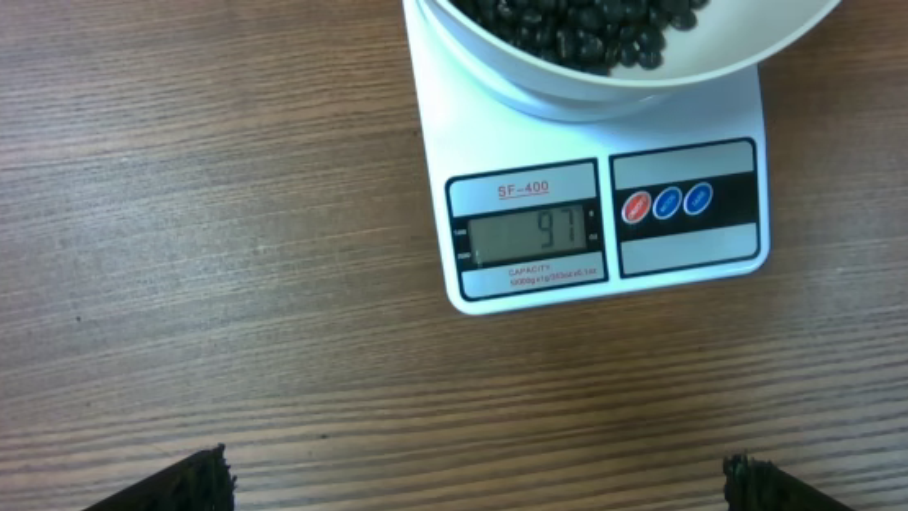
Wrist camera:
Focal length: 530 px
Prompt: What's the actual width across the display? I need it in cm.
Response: Approximately 2.1 centimeters.

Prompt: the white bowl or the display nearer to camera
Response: The white bowl.

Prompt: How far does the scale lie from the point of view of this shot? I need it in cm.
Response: Approximately 23.8 centimeters.

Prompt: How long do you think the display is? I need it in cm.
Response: Approximately 5.1 centimeters.

